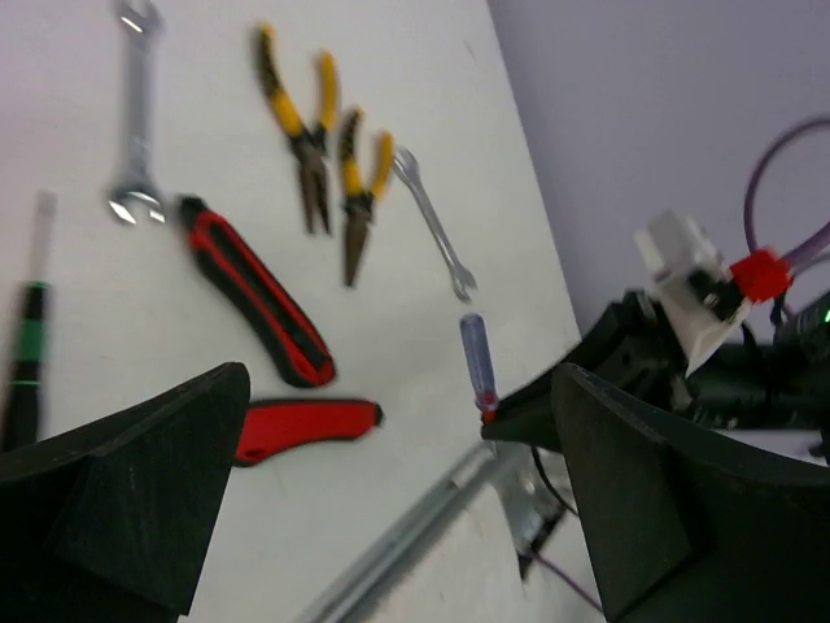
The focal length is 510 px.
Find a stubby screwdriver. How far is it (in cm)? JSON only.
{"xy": [21, 414], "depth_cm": 22.5}
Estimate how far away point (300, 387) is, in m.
0.352
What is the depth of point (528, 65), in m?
0.763
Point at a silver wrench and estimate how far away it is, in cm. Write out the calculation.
Pixel: (405, 165)
Endpoints: (397, 148), (466, 288)
Size in the image = √((466 - 397)² + (288 - 148)²) = 156 px
True size ≈ 16.2 cm
Depth = focal length · true size / size in the image = 510 · 16.2 / 156 = 53.0 cm
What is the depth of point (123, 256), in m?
0.282
